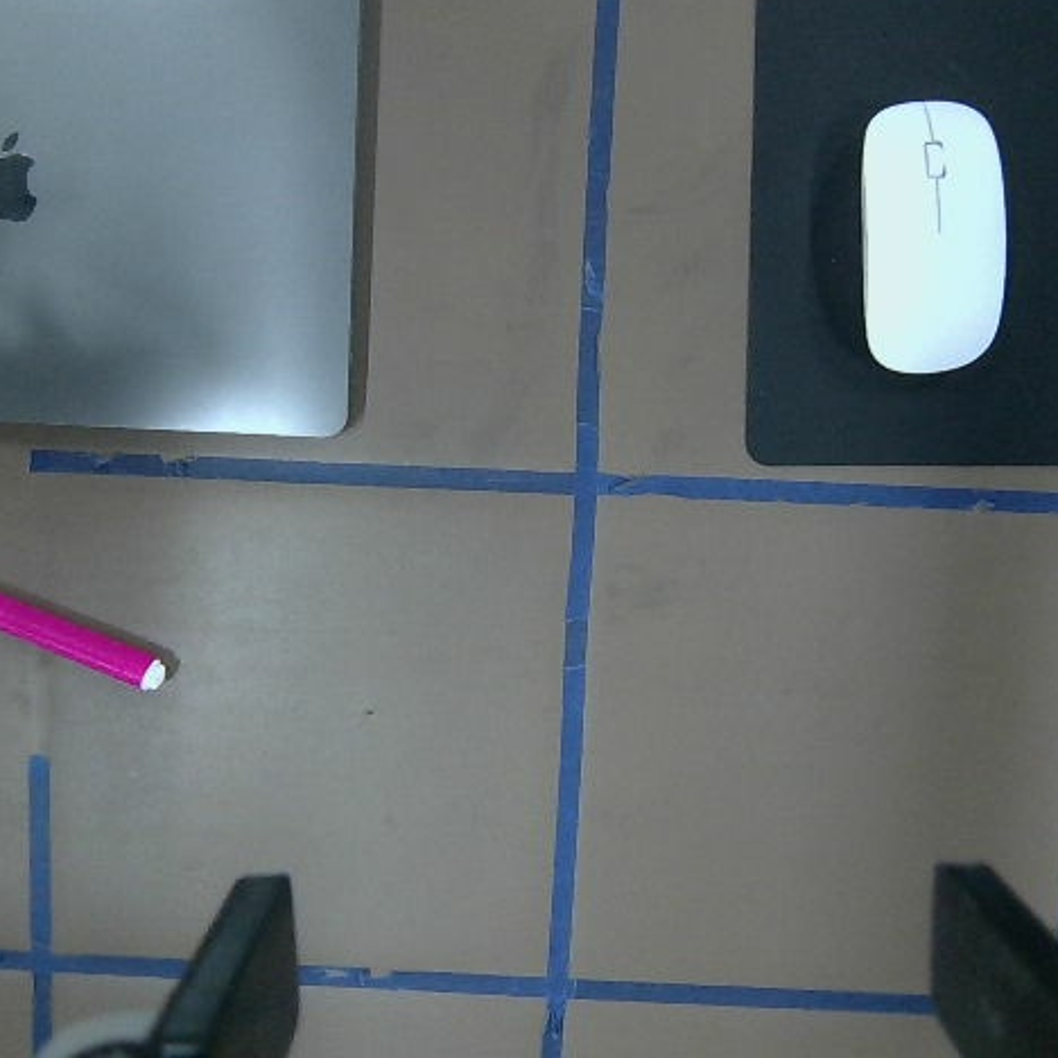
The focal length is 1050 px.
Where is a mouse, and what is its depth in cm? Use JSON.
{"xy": [934, 236], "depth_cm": 43.3}
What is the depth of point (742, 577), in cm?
47.4
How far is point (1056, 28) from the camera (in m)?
0.448
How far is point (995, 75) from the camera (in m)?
0.450
